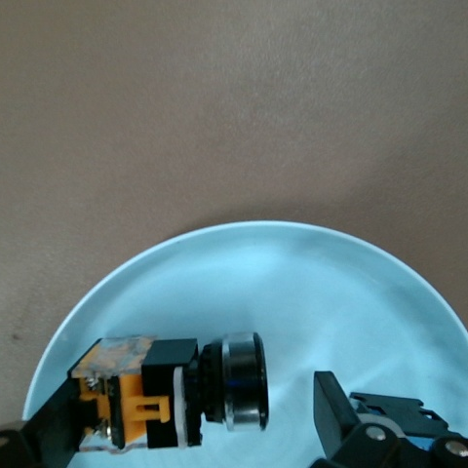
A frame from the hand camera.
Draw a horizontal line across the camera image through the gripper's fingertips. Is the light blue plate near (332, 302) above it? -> yes
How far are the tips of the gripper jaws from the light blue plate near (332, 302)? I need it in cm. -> 6.5
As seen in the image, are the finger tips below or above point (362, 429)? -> above
